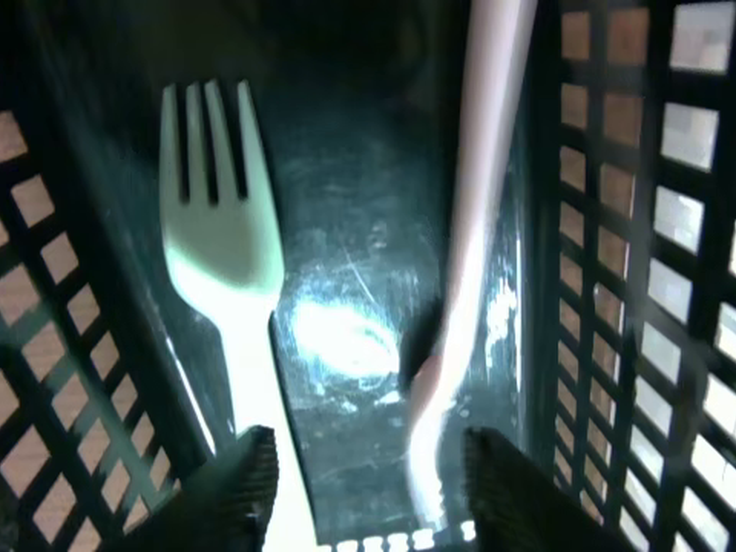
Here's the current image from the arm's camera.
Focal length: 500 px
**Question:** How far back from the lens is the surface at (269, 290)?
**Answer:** 4.6 in from the camera.

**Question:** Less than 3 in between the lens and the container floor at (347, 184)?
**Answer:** No

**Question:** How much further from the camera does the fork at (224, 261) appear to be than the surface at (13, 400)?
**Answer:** 1.1 in behind.

